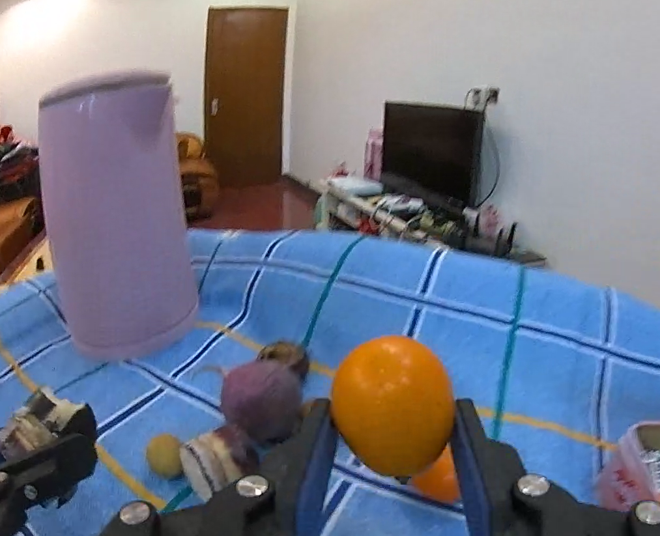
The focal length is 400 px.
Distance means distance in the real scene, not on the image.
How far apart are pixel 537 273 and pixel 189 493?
1.001 feet

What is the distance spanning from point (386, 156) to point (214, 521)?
7.496 feet

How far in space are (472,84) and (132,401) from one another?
190.8 centimetres

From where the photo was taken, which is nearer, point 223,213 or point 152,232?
point 152,232

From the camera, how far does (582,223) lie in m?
1.244

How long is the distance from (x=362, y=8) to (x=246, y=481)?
10.434 feet

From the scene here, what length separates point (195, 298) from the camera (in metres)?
0.364

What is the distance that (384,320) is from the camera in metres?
0.308

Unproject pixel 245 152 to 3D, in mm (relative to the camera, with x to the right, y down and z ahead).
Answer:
(-972, -1307, 4345)

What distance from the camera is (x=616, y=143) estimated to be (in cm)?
105.4

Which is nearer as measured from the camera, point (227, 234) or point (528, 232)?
point (227, 234)

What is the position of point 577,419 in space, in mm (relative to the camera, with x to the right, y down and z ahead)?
(170, 103, 223)

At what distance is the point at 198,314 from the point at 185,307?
1.04 inches

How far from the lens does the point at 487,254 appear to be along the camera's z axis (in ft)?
4.545

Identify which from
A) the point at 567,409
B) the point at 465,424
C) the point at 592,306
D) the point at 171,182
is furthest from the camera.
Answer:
the point at 171,182

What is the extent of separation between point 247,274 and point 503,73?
64.17 inches

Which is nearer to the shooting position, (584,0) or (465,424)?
(465,424)

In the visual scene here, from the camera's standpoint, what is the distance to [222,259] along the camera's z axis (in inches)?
16.13

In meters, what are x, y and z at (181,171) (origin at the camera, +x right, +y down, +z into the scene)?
(-1.251, -0.815, 3.118)

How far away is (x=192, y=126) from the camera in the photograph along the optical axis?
4.026m

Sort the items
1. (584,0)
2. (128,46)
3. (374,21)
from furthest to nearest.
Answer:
(128,46) > (374,21) > (584,0)

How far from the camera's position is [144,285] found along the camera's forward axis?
29.9 centimetres

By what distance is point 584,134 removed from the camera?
3.848ft
